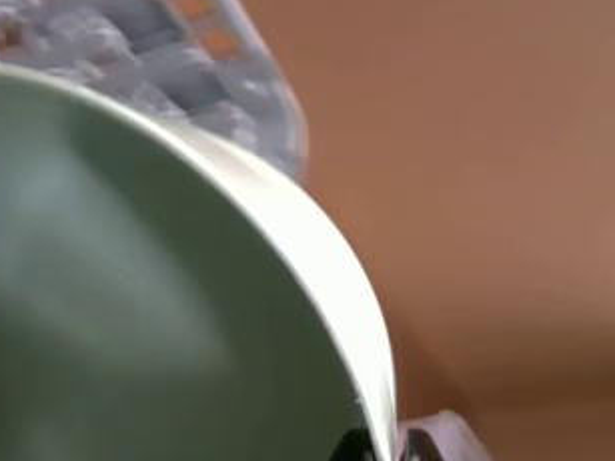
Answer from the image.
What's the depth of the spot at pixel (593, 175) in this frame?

27.7 in

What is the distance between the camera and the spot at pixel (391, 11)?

22.2 in

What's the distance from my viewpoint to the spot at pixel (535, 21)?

21.8 in

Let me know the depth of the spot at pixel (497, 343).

41.1 in

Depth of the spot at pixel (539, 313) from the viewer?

37.5 in

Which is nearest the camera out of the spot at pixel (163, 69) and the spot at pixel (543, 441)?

The spot at pixel (163, 69)

